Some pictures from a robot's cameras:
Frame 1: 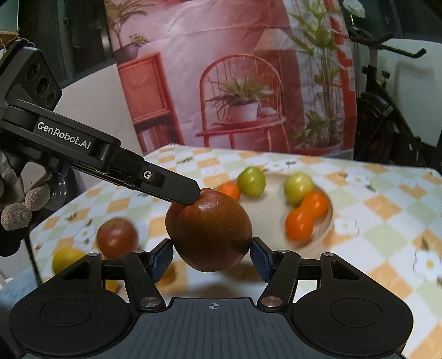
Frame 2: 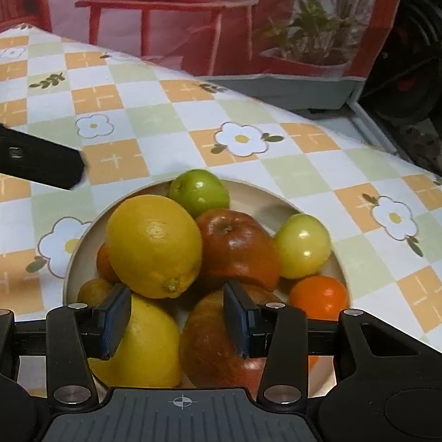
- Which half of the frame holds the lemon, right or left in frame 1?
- Left.
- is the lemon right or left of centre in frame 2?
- Left.
